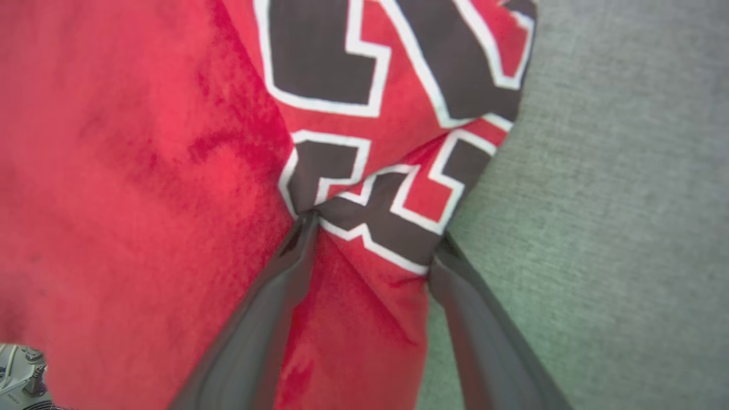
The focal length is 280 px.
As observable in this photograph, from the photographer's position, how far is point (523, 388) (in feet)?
0.178
